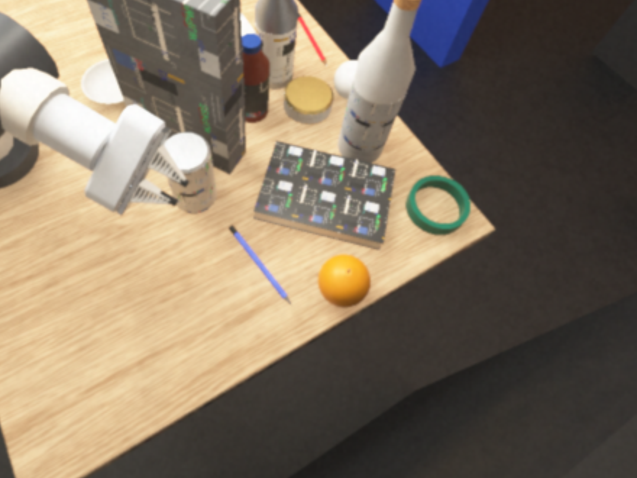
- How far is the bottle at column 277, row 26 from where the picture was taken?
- approximately 0.695 m
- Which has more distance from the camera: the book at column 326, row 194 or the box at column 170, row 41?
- the book
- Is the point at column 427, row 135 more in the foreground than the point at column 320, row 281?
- no
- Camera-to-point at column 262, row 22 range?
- approximately 0.694 m
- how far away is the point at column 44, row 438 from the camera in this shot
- approximately 0.561 m
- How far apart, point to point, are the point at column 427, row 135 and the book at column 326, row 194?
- approximately 1.245 m
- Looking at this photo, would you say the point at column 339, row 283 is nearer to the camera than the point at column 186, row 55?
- no
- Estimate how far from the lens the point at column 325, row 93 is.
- approximately 0.784 m
